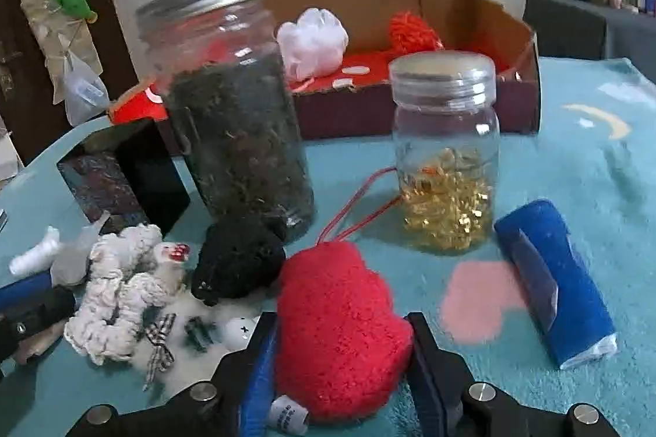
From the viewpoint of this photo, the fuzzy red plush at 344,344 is 9.7 cm away.
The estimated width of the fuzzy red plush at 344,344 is 4.1 cm.
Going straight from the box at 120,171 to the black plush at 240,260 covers 9.9 cm.
